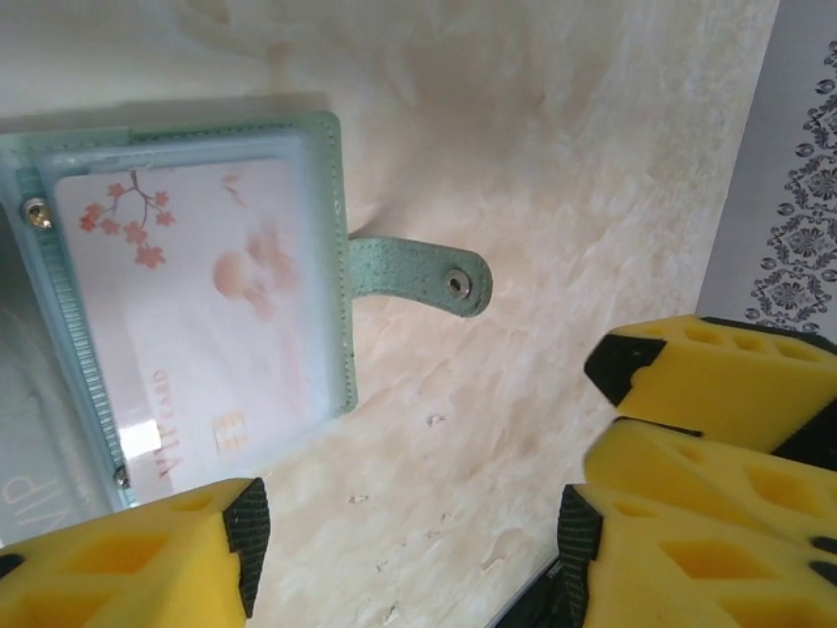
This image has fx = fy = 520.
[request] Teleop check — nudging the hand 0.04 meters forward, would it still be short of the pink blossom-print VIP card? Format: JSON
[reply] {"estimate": true}
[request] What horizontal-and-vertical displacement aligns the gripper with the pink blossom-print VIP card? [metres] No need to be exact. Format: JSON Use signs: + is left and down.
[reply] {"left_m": 0.06, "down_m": -0.01}
